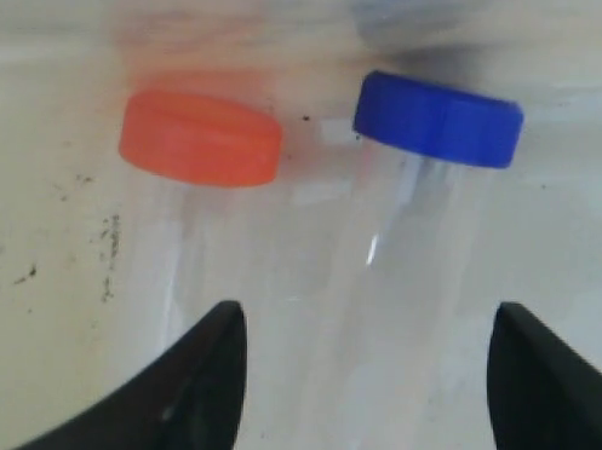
Between the blue cap at (417,116) and the orange-red cap at (179,137), which has the smaller pixel column number, counting from the image's left edge: the blue cap at (417,116) or the orange-red cap at (179,137)? the orange-red cap
If the arm picks up the orange-red cap at (179,137) and sets it down on the blue cap at (417,116), is its sideways motion in the image rightward? yes
